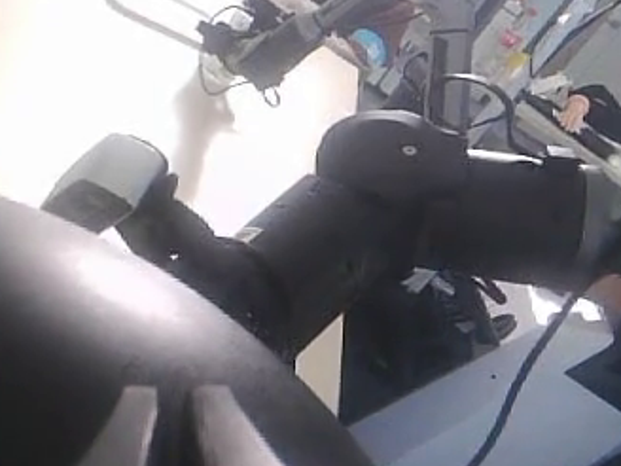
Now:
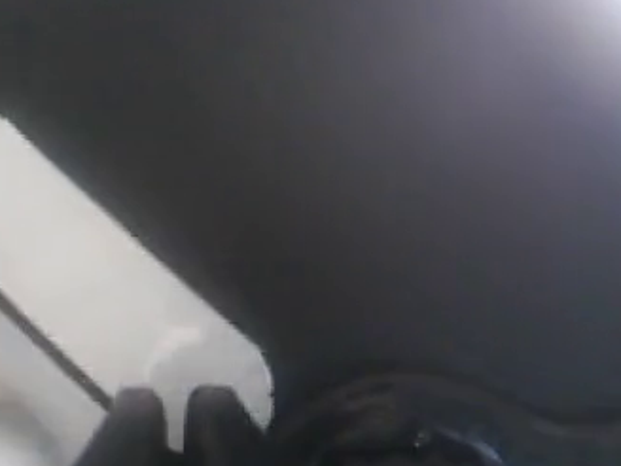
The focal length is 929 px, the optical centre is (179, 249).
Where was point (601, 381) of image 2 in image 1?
out of view
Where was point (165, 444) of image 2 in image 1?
on the gripper
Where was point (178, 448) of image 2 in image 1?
on the gripper
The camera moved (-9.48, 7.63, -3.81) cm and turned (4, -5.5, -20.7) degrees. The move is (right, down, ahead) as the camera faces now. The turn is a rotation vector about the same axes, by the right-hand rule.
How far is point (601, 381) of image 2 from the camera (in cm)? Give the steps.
Match in image 1: out of view, so can't triangulate
Depth by eye ≈ 12.6 cm
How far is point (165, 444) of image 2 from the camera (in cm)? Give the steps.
Match in image 1: it moves with the camera, so can't triangulate
Depth by eye ≈ 10.2 cm
